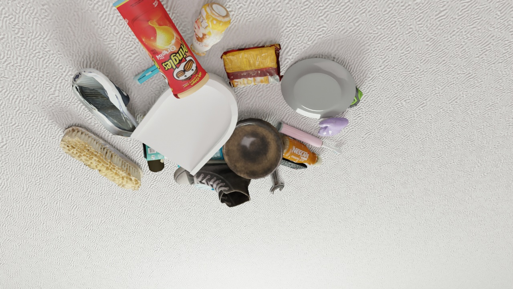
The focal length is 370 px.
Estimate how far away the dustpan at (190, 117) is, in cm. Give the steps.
Edge pixels: (223, 79), (165, 157)
Physical span across the line of sight ≈ 23.7 cm
Apparent span = √((223 − 165)² + (157 − 79)²) = 97 px
Distance from the camera = focal length × physical span / apparent span = 370 × 23.7 / 97 = 90.4 cm
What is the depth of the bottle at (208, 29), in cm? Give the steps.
Edge pixels: (221, 5), (196, 54)
Physical span across the line of sight ≈ 11.4 cm
Apparent span = √((221 − 196)² + (54 − 5)²) = 55 px
Distance from the camera = focal length × physical span / apparent span = 370 × 11.4 / 55 = 76.7 cm
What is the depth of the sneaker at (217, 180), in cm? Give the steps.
Edge pixels: (178, 167), (249, 200)
Physical span across the line of sight ≈ 22.3 cm
Apparent span = √((249 − 178)² + (200 − 167)²) = 78 px
Distance from the camera = focal length × physical span / apparent span = 370 × 22.3 / 78 = 105.8 cm
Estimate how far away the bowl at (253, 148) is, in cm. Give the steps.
Edge pixels: (222, 147), (283, 147)
Physical span across the line of sight ≈ 16.2 cm
Apparent span = 283 − 222 = 61 px
Distance from the camera = focal length × physical span / apparent span = 370 × 16.2 / 61 = 98.3 cm
